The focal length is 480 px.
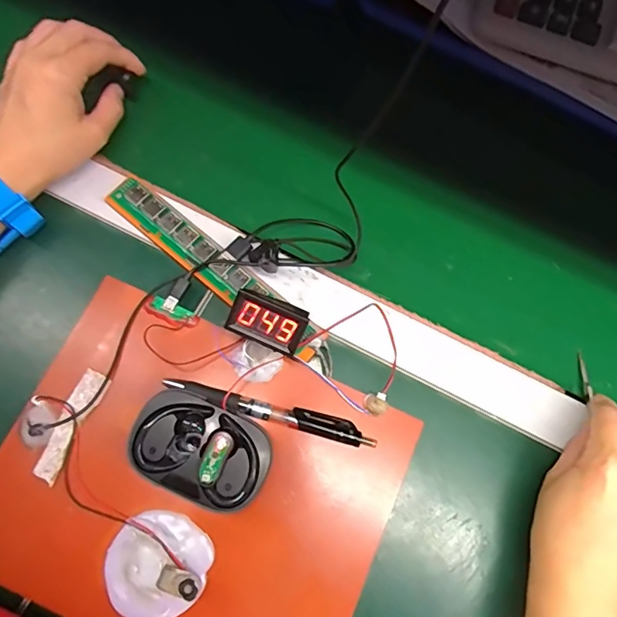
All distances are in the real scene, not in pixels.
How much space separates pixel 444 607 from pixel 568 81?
423mm

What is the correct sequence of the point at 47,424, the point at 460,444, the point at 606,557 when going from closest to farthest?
the point at 606,557
the point at 47,424
the point at 460,444

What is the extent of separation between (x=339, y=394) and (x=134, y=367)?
5.66 inches

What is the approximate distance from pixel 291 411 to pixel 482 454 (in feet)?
0.47

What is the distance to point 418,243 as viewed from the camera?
0.39 metres

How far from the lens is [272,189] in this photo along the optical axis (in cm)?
39.5

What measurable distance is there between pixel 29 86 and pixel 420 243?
0.31m

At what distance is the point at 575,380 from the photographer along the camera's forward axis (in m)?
0.38

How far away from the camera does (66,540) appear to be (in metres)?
0.30

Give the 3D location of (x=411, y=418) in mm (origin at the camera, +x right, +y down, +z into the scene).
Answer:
(73, 78, 339)

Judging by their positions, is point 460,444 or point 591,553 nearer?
point 591,553

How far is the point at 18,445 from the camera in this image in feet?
1.02

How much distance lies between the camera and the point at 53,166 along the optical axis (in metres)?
0.35

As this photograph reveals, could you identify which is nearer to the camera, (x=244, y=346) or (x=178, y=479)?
(x=178, y=479)

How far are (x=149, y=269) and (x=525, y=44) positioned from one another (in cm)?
36.4

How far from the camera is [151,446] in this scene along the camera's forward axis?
0.29m

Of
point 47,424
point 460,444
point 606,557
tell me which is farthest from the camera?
point 460,444

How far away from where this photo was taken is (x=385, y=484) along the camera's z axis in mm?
325

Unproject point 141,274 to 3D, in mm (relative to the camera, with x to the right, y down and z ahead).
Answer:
(-139, -28, 401)

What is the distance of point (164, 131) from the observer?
403 mm

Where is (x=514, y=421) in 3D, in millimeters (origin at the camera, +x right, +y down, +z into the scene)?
(154, 84, 360)

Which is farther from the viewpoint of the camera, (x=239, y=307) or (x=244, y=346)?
(x=244, y=346)

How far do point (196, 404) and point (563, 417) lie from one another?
26.9 centimetres
